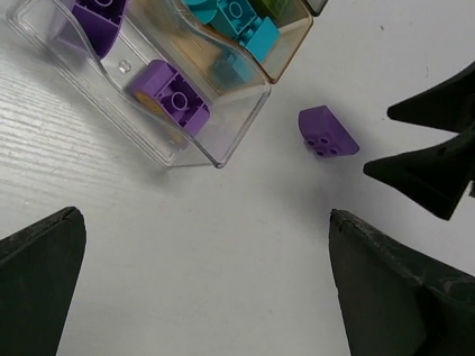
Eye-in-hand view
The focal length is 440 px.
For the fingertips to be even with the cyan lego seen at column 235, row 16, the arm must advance twenty-four centimetres.
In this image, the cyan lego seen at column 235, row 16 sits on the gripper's right.
